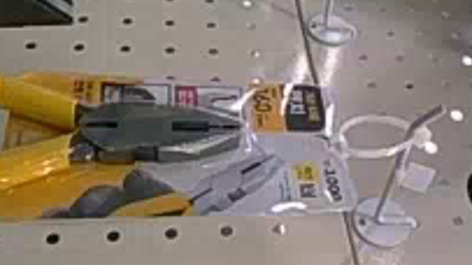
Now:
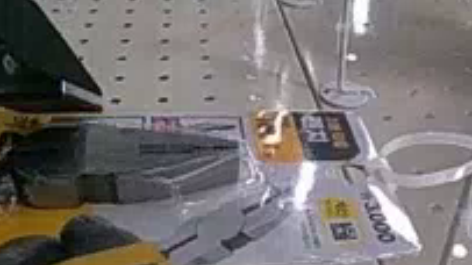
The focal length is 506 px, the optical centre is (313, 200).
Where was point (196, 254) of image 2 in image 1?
[211, 203]
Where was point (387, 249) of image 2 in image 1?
[335, 206]
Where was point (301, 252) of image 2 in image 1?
[278, 204]
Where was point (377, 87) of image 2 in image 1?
[359, 23]
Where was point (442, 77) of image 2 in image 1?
[419, 18]
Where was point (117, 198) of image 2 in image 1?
[157, 159]
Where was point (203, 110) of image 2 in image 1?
[204, 37]
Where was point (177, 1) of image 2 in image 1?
out of view
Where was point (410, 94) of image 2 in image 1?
[387, 34]
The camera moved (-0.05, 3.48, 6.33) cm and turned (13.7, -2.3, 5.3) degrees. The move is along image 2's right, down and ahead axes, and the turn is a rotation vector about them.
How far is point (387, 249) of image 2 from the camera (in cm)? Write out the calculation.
Same point in image 1: (335, 206)
Lens distortion: small
With the camera's turn undone = (335, 206) rotated by (-13.7, 2.3, -5.3) degrees = (363, 327)
Shift in y = 327 - 249 = 78 px
Pixels from centre = 327 - 200 = 127 px
Depth = (focal length * move down - pixels from centre * move ahead) / shift = (506 * 3.48 - 127 * 6.33) / 78 = (1760.88 - 803.91) / 78 = 956.97 / 78 = 12.3 cm
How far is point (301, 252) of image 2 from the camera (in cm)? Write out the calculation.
Same point in image 1: (278, 204)
Lens distortion: small
With the camera's turn undone = (278, 204) rotated by (-13.7, 2.3, -5.3) degrees = (304, 330)
Shift in y = 330 - 252 = 78 px
Pixels from centre = 330 - 200 = 130 px
Depth = (focal length * move down - pixels from centre * move ahead) / shift = (506 * 3.48 - 130 * 6.33) / 78 = (1760.88 - 822.9) / 78 = 937.98 / 78 = 12.0 cm
